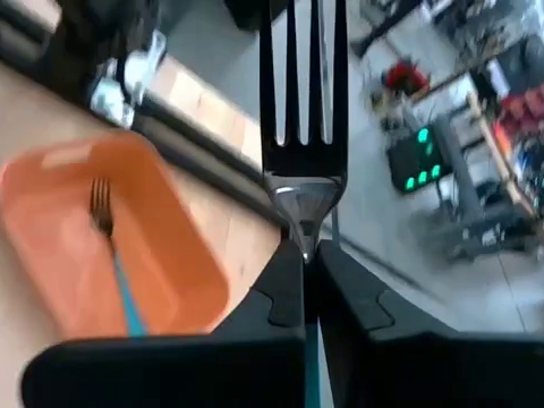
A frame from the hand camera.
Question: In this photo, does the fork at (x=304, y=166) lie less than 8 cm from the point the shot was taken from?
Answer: No

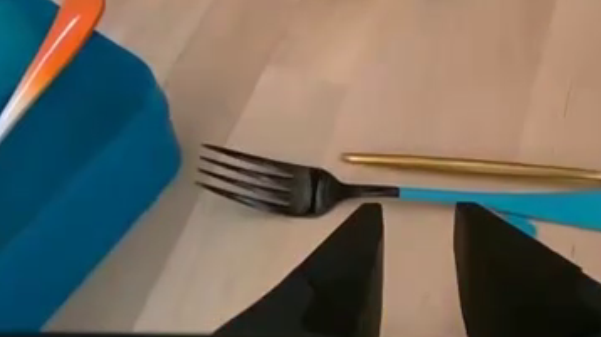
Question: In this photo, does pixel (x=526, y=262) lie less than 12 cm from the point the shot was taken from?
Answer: Yes

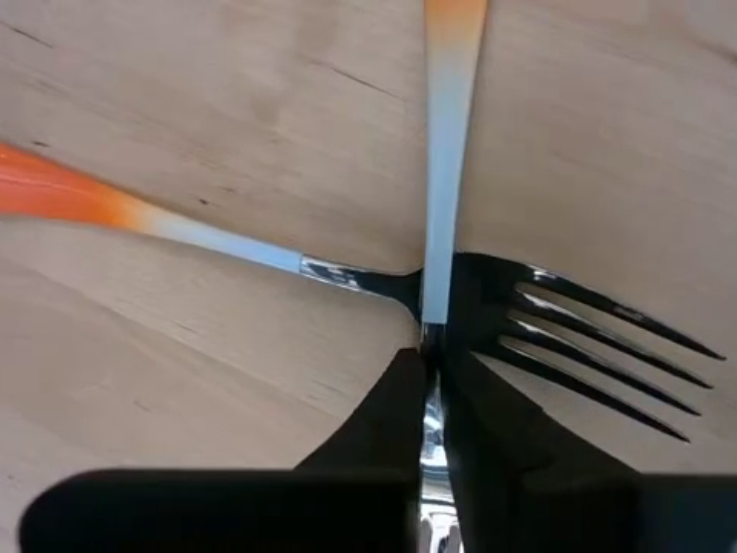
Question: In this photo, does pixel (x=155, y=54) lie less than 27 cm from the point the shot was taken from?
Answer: Yes

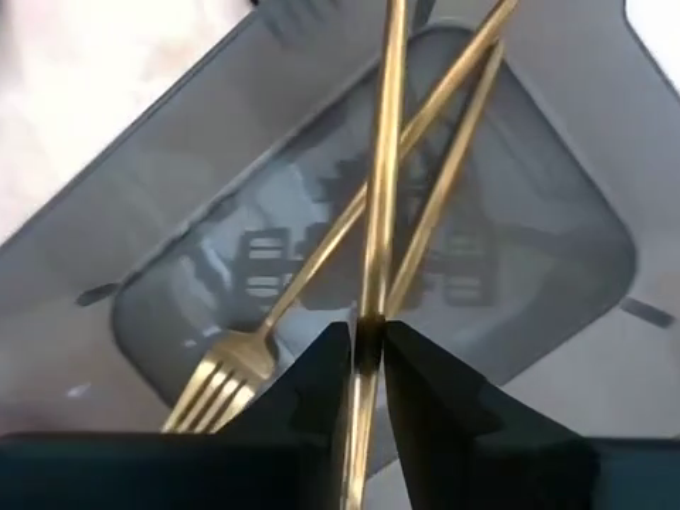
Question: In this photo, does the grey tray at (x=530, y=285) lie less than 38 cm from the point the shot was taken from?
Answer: Yes

